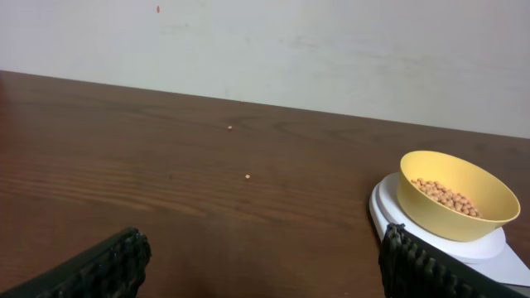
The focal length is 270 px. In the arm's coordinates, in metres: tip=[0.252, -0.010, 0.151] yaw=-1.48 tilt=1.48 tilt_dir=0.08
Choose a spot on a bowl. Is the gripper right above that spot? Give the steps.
Bowl: pixel (455, 196)
Spot straight below the gripper: below the picture
Gap right in the picture ≈ 0.252 m
Gap up in the picture ≈ 0.189 m
Picture right, in the arm's axes = (cos(yaw), sin(yaw)) = (cos(-1.48), sin(-1.48)) = (0.091, -0.996)
Picture up, in the arm's axes = (-sin(yaw), cos(yaw)) = (0.996, 0.091)
Move = gap right * picture right + gap up * picture up = 0.252 * (0.091, -0.996) + 0.189 * (0.996, 0.091) = (0.211, -0.234) m
Goal = tip + move = (0.252, -0.010) + (0.211, -0.234) = (0.463, -0.244) m
Distance to move = sqrt(0.211^2 + (-0.234)^2) = 0.315 m
Lined up (within 0.02 m)? 0.315 >= 0.02, so no
